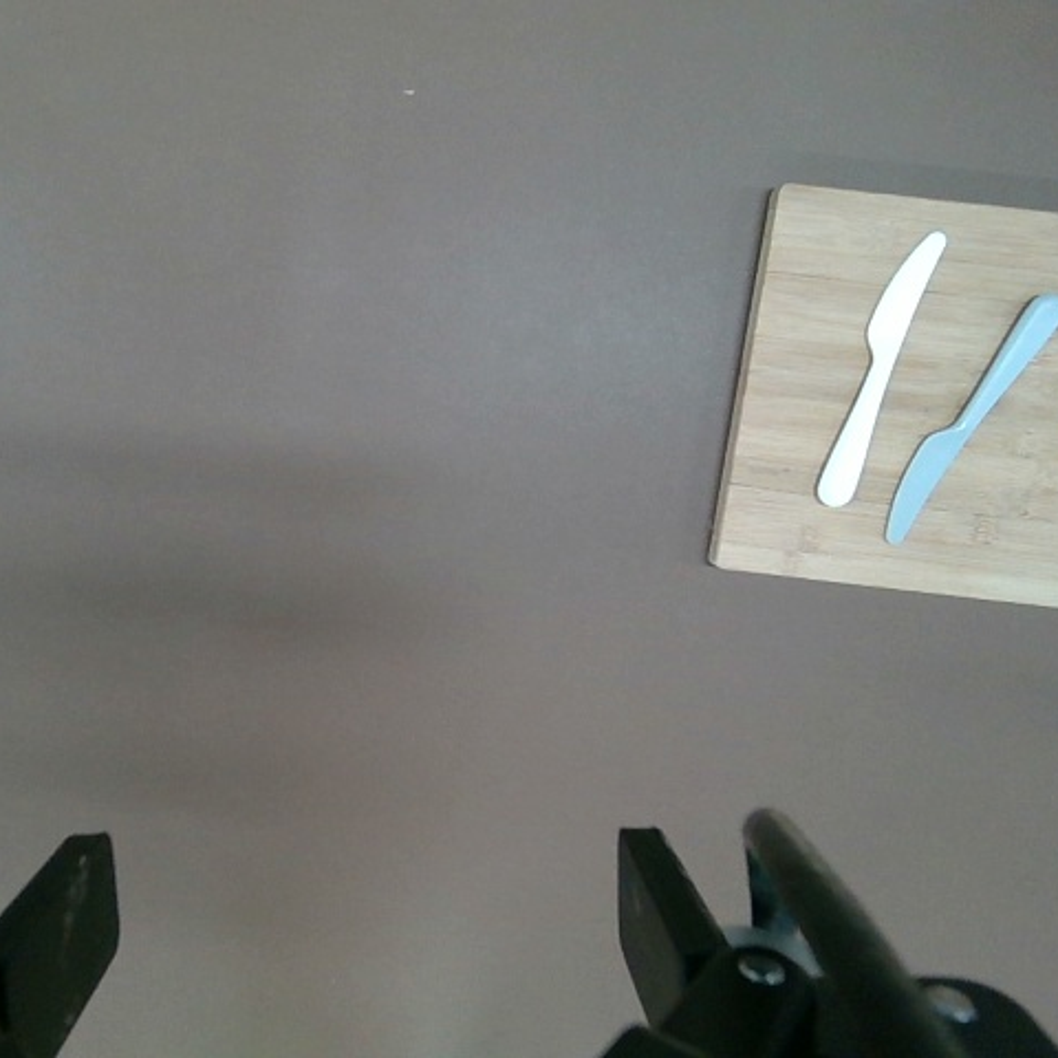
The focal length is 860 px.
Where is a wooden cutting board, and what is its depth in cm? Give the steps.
Position in the image: (1017, 527)
Edge pixels: (915, 588), (958, 203)
Size in pixels = sqrt((958 - 915)^2 + (588 - 203)^2) = 387 px
Physical size: about 23.9 cm
Depth = focal length * physical size / size in pixels = 860 * 23.9 / 387 = 53.1 cm
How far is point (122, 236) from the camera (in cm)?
53.6
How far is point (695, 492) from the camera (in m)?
0.555
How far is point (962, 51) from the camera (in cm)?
50.6
